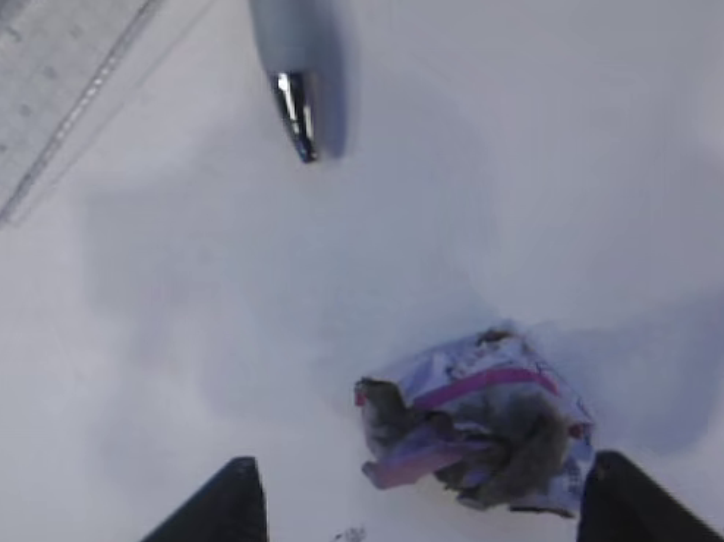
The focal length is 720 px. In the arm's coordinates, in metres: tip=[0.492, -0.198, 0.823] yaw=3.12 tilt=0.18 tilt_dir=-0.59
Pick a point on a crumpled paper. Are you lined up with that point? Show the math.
Crumpled paper: at (474, 425)
Spot straight below the gripper: (425, 443)
Error right in the picture ≈ 0.009 m
Error up in the picture ≈ 0.004 m
Picture right, in the arm's axes = (cos(yaw), sin(yaw)) = (cos(3.12), sin(3.12)) = (-1.000, 0.022)
Picture up, in the arm's axes = (-sin(yaw), cos(yaw)) = (-0.022, -1.000)
Move = error right · picture right + error up · picture up = 0.009 · (-1.000, 0.022) + 0.004 · (-0.022, -1.000) = (-0.009, -0.004) m
New position = tip + move = (0.492, -0.198) + (-0.009, -0.004) = (0.483, -0.202) m
Length of the move = √((-0.009)² + (-0.004)²) = 0.010 m
Lined up (within 0.02 m)? 0.010 < 0.02, so yes
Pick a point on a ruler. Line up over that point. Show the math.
Ruler: at (44, 91)
Spot straight below the gripper: (425, 443)
Error right in the picture ≈ -0.080 m
Error up in the picture ≈ 0.060 m
Picture right, in the arm's axes = (cos(yaw), sin(yaw)) = (cos(3.12), sin(3.12)) = (-1.000, 0.022)
Picture up, in the arm's axes = (-sin(yaw), cos(yaw)) = (-0.022, -1.000)
Move = error right · picture right + error up · picture up = -0.080 · (-1.000, 0.022) + 0.060 · (-0.022, -1.000) = (0.079, -0.062) m
New position = tip + move = (0.492, -0.198) + (0.079, -0.062) = (0.571, -0.260) m
Length of the move = √(0.079² + (-0.062)²) = 0.100 m
Lined up already (within 0.02 m)? 0.100 ≥ 0.02, so no
